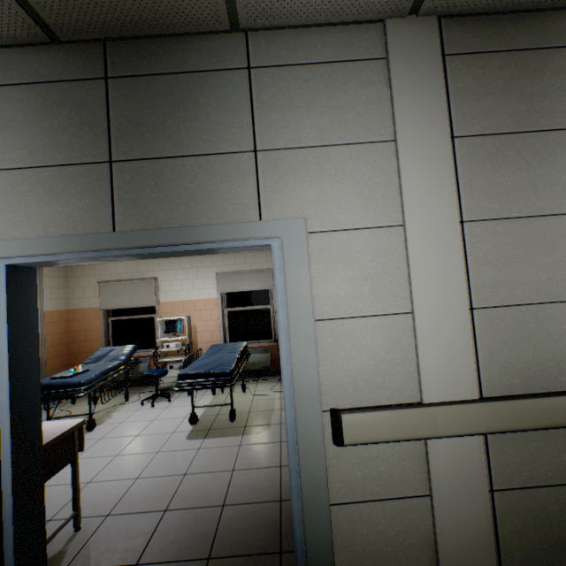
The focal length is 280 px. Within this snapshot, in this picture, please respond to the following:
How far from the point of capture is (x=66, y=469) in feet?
10.6

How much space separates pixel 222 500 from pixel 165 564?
2.11ft

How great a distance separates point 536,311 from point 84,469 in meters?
4.44

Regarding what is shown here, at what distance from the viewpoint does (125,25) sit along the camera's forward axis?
5.00ft

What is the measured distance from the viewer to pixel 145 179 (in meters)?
1.59

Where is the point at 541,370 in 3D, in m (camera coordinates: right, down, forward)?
(1.42, 0.48, 1.55)

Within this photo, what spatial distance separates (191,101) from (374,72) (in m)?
1.06

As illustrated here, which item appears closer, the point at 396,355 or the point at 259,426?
the point at 396,355

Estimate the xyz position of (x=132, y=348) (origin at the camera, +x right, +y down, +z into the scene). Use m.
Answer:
(-3.05, 1.32, 5.73)

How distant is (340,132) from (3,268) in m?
2.01

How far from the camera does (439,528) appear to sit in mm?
1475

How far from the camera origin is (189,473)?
296 centimetres

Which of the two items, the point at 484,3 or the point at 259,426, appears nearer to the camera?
the point at 484,3

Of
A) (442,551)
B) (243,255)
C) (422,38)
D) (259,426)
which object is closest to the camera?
(442,551)

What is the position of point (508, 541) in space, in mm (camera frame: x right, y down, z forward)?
(1197, 1376, 1505)

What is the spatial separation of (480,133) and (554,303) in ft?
3.41

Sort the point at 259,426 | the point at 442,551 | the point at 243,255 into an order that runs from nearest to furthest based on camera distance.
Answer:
the point at 442,551 → the point at 259,426 → the point at 243,255

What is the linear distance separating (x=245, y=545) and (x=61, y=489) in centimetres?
214

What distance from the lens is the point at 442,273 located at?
5.05 feet

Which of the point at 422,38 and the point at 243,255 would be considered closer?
the point at 422,38

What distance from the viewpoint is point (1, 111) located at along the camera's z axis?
1601 millimetres

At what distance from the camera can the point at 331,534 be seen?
1477 millimetres

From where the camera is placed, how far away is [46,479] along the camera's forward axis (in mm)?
2055
